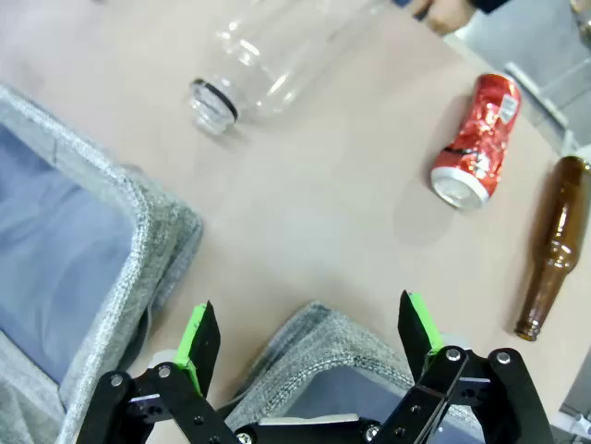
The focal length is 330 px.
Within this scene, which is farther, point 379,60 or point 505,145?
point 379,60

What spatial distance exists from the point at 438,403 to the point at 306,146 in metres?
0.217

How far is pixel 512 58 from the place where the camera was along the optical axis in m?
1.296

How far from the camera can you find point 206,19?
258 millimetres

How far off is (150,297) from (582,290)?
17.46 inches

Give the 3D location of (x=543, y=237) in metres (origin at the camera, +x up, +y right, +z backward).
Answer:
(-0.009, 0.243, -0.265)

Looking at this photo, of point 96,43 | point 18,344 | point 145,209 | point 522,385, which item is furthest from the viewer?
point 96,43

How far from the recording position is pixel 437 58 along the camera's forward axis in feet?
0.932

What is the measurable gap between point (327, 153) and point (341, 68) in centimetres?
8.2

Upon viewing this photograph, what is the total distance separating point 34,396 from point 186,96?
28.5cm

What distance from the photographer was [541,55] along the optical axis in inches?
52.58

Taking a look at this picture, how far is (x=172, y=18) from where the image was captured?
254mm

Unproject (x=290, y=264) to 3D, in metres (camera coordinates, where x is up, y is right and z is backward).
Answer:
(-0.027, -0.004, -0.249)

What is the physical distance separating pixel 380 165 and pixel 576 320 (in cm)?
31.1

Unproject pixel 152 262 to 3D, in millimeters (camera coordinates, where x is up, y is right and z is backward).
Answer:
(-16, -68, -150)

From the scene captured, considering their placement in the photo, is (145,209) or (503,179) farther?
(503,179)

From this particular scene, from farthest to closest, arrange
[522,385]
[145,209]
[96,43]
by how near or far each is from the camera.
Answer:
[96,43]
[145,209]
[522,385]

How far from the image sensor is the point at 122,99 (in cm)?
24.3

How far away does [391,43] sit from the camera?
27.9cm

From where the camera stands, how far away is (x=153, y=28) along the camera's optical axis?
0.251 m

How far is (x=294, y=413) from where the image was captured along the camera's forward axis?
0.750 ft

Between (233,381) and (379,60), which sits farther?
(379,60)

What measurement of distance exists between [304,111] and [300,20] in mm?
97
